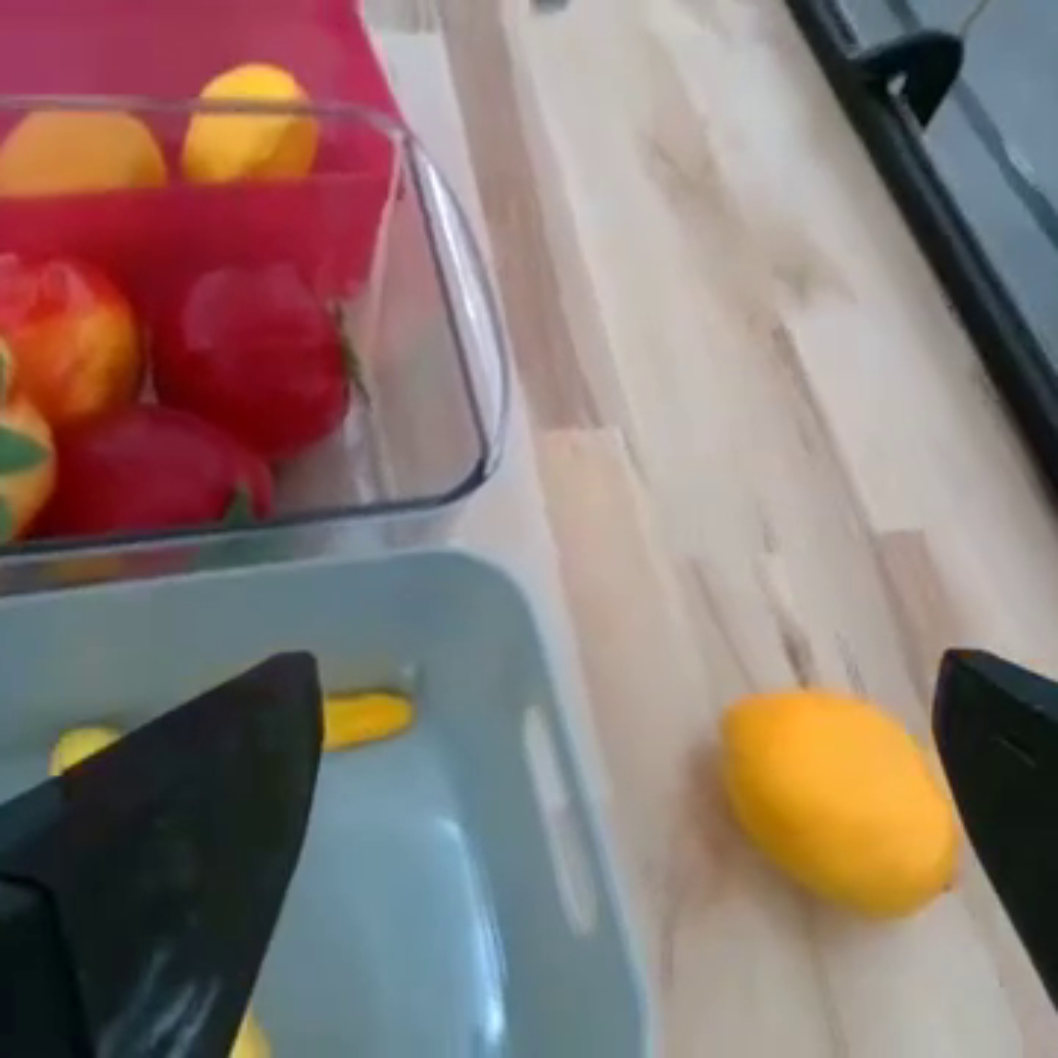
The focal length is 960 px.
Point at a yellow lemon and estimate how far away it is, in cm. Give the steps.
Position in the image: (833, 783)
Endpoints: (774, 862), (903, 733)
Apparent size = √((903 − 774)² + (862 − 733)²) = 182 px
Real size ≈ 5.3 cm
Depth = focal length × real size / apparent size = 960 × 5.3 / 182 = 28.0 cm
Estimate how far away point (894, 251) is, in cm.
48.4
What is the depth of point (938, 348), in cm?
45.0
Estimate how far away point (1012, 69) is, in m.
2.53
